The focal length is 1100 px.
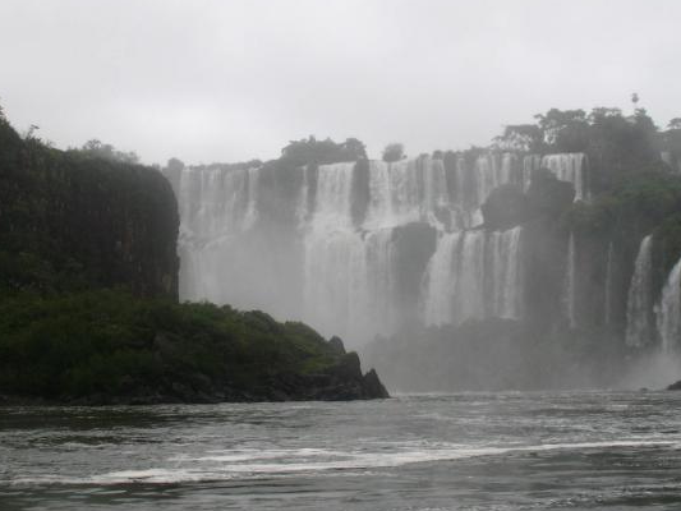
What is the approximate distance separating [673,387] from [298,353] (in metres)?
25.0

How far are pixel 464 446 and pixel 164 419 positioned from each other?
60.4 feet

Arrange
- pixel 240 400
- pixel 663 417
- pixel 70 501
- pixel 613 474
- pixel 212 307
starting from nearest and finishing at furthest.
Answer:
pixel 70 501 → pixel 613 474 → pixel 663 417 → pixel 240 400 → pixel 212 307

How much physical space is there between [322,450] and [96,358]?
43671mm

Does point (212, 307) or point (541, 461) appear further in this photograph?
point (212, 307)

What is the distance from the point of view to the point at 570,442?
22220 millimetres

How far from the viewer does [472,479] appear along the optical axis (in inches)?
575

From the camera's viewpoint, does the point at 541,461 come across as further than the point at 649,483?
Yes

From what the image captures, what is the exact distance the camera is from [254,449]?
72.0 ft

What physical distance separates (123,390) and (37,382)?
528 cm

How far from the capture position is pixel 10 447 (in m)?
22.5

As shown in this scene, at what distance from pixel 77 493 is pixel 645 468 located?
809 cm

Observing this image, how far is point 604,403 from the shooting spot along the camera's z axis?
162ft

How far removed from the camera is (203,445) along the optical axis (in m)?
23.2

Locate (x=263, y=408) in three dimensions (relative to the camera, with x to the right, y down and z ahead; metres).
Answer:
(-3.50, 6.98, 50.04)

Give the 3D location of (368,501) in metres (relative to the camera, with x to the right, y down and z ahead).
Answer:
(0.31, 2.74, 12.21)

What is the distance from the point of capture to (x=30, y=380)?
6248 cm

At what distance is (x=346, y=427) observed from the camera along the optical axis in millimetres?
30658

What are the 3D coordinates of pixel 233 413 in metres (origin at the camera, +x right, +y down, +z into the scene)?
(-4.26, 6.27, 43.50)

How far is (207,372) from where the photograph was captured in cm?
6487

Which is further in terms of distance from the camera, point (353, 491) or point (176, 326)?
point (176, 326)

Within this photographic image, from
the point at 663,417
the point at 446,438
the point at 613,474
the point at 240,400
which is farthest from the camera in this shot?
the point at 240,400

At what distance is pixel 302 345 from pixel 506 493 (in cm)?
6003
